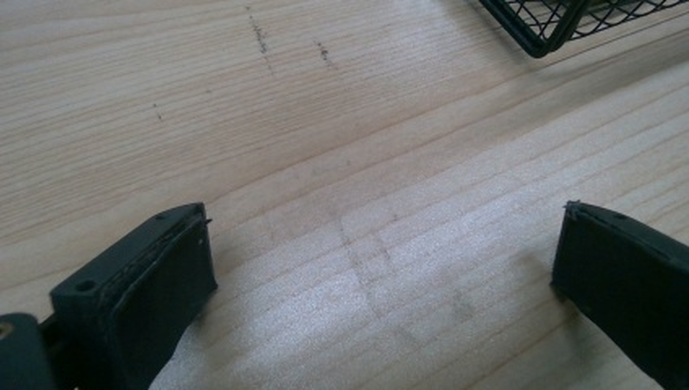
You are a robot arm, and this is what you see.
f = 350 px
Work out how far the basket at <559, 25> is from the camera's viewpoint.
Options: 0.111 meters | 0.062 meters
Answer:
0.111 meters
Which is farther out, pixel <437, 135> or pixel <199, 348>?
Options: pixel <437, 135> | pixel <199, 348>
Answer:
pixel <437, 135>
Camera distance of pixel <156, 93>?
Options: 0.127 meters | 0.229 meters
Answer:
0.127 meters
What distance is pixel <28, 72> from the camera at?
Options: 0.236 meters | 0.424 meters | 0.132 meters
Answer:
0.132 meters
